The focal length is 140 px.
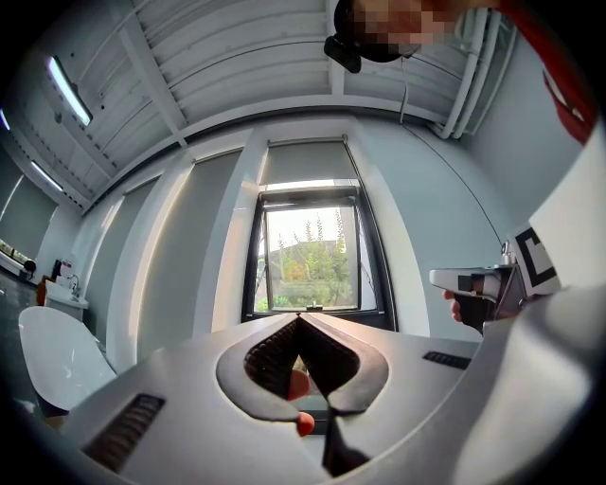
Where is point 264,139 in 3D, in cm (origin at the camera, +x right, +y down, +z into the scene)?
(-33.9, -94.4, 113.0)

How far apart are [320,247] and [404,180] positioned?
0.690 m

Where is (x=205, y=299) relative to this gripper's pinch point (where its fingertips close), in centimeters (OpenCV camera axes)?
(-36.6, 16.1, 34.9)

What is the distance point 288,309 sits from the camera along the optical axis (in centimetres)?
100.5

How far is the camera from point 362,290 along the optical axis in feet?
3.111

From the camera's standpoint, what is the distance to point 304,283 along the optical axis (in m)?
1.029

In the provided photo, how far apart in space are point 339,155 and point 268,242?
94.4cm

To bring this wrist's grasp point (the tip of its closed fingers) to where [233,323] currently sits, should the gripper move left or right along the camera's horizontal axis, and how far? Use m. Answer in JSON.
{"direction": "left", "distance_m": 0.313}

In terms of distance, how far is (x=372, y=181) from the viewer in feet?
2.606

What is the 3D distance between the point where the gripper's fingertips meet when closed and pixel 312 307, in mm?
971

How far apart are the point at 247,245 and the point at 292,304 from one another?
0.555 metres

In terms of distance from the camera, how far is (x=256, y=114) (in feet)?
3.674

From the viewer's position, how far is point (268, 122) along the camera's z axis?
111.0cm

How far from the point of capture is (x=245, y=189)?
2.522ft

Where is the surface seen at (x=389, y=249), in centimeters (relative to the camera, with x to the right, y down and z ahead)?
(44.4, 3.5, 65.9)

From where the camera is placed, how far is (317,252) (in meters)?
1.040

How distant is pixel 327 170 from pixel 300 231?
0.506 m

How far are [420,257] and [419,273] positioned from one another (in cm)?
6.9

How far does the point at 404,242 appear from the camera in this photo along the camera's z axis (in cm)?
52.8

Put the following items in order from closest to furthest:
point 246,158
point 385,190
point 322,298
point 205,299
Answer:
point 205,299
point 385,190
point 246,158
point 322,298

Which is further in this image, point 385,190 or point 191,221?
point 191,221

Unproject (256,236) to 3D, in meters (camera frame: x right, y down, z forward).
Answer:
(-0.281, -0.039, 0.863)

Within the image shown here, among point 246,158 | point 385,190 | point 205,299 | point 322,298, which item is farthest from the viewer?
point 322,298

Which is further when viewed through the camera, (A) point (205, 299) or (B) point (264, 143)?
(B) point (264, 143)

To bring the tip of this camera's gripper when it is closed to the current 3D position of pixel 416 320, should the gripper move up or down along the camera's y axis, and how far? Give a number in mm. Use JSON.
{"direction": "down", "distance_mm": 240}

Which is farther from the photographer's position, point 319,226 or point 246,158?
point 319,226

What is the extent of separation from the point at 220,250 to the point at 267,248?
0.515 meters
